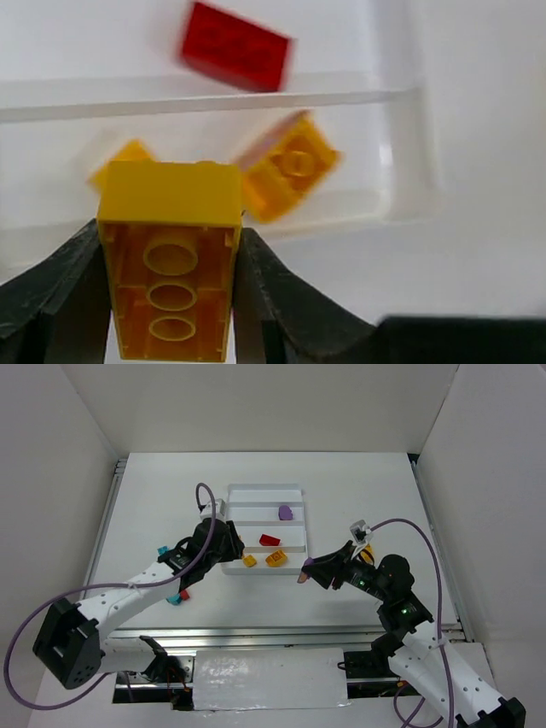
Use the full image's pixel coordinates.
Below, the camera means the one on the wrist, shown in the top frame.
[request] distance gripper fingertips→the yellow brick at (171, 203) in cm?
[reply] 2.8cm
